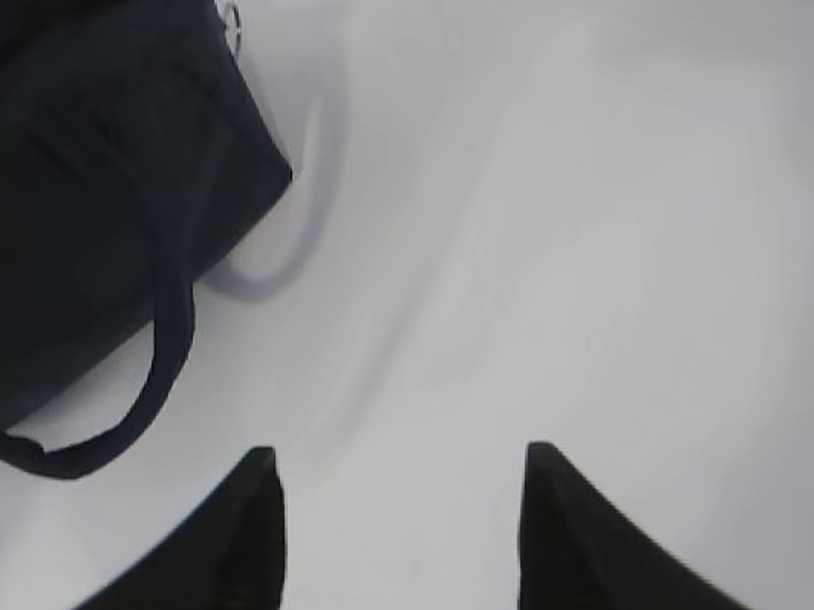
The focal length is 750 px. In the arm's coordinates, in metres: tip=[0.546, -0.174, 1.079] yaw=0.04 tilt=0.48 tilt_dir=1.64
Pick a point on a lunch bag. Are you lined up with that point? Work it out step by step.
Lunch bag: pixel (49, 199)
Spot straight below the gripper: (395, 409)
Offset right in the picture: about -0.125 m
Offset up in the picture: about 0.084 m
Picture right, in the arm's axes = (cos(yaw), sin(yaw)) = (cos(0.04), sin(0.04)) = (0.999, 0.040)
Picture up, in the arm's axes = (-sin(yaw), cos(yaw)) = (-0.040, 0.999)
Move = offset right * picture right + offset up * picture up = -0.125 * (0.999, 0.040) + 0.084 * (-0.040, 0.999) = (-0.128, 0.079) m
Goal = tip + move = (0.546, -0.174) + (-0.128, 0.079) = (0.418, -0.095) m
Distance to move = sqrt((-0.128)^2 + 0.079^2) = 0.150 m
Lined up (within 0.02 m)? 0.150 >= 0.02, so no
